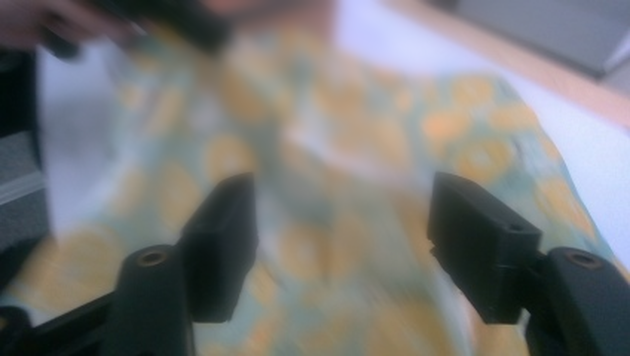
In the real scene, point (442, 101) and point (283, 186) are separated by 21.5 cm, point to point.
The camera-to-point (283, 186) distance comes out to 24.3 cm.
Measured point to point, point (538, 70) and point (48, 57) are 66.1 cm apart.
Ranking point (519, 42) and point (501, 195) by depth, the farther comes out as point (519, 42).
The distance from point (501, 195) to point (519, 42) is 170.3 cm.
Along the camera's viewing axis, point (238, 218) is 8.0 cm out.
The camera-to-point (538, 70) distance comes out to 43.5 cm.
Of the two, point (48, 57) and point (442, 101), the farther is point (48, 57).
